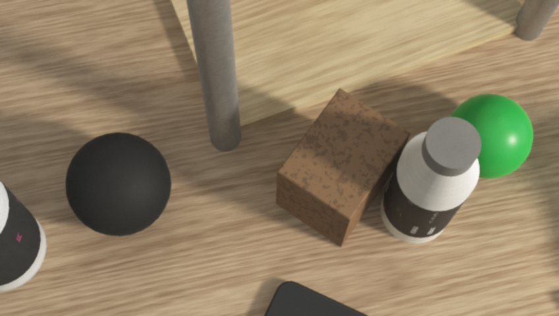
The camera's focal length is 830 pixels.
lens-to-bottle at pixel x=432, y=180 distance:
46.4cm
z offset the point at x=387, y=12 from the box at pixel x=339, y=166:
10.3cm
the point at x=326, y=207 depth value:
50.1cm
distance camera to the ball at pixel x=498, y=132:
52.7cm
